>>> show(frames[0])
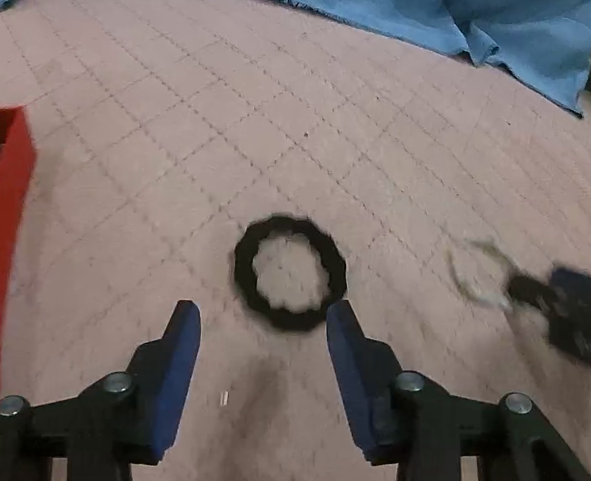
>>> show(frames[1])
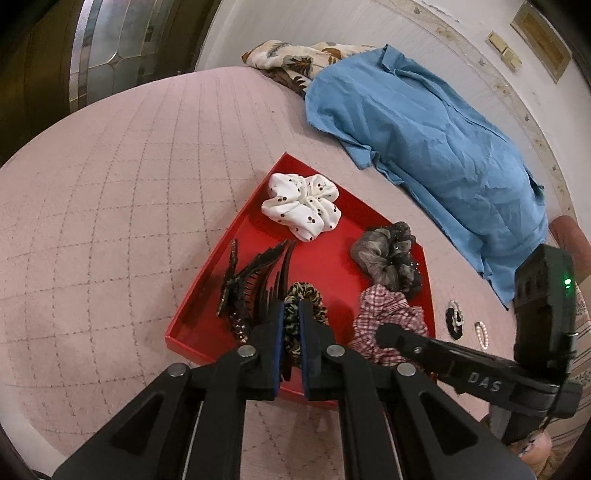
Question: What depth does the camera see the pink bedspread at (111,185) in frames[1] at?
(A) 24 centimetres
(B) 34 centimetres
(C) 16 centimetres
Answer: (C) 16 centimetres

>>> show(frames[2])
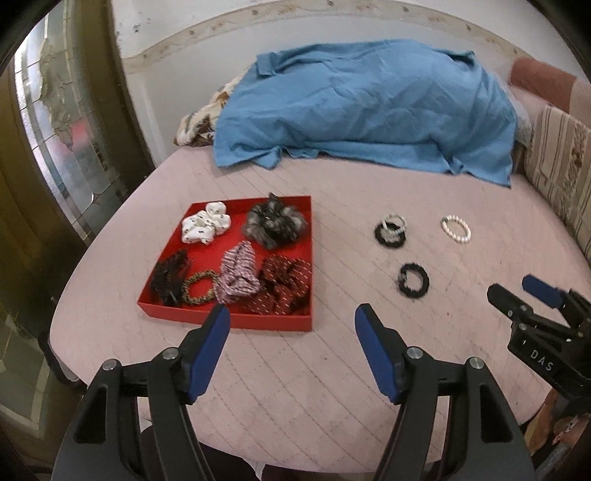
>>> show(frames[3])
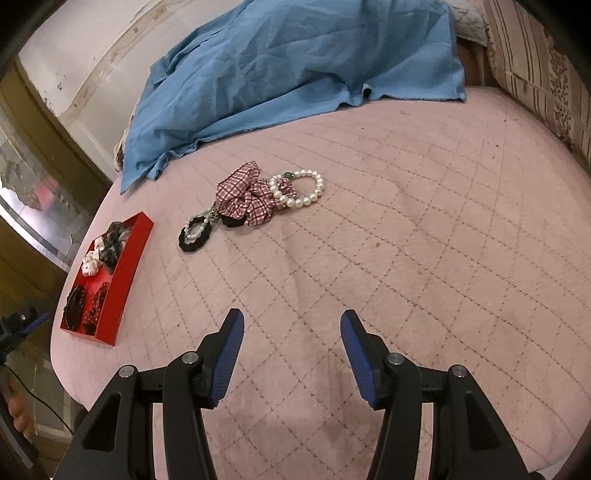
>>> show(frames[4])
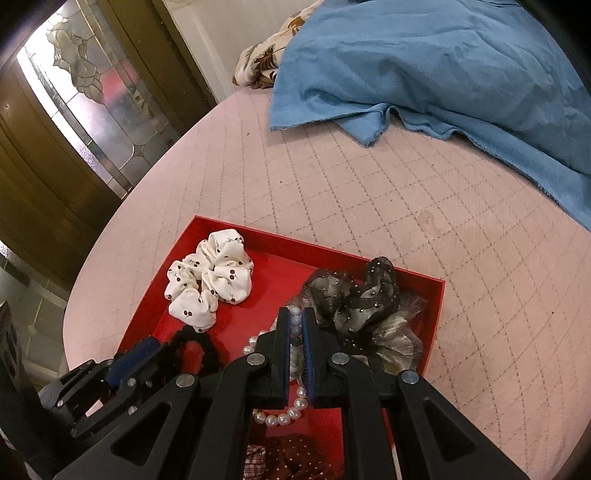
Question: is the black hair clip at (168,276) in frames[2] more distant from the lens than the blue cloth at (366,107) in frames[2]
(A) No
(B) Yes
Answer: (A) No

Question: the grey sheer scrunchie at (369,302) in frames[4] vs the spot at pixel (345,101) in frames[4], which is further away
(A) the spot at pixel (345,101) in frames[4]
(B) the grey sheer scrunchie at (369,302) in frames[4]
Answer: (A) the spot at pixel (345,101) in frames[4]

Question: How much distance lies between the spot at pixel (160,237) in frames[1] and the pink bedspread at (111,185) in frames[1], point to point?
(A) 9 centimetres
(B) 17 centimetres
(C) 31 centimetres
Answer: (A) 9 centimetres

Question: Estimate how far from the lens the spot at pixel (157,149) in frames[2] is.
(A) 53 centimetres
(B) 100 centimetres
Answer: (B) 100 centimetres

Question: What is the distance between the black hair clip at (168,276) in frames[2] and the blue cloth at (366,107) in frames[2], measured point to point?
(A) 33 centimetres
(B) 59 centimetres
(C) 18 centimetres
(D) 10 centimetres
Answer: (B) 59 centimetres

